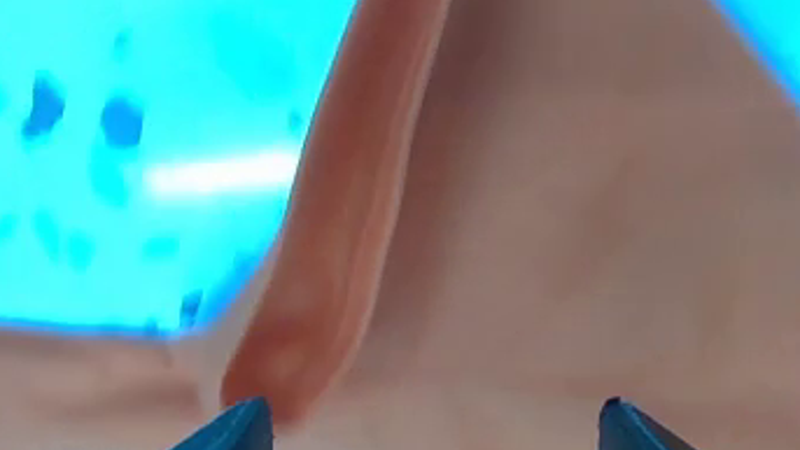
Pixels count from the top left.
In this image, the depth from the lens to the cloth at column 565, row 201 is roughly 8 inches.
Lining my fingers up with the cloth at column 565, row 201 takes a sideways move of 1 inch right.
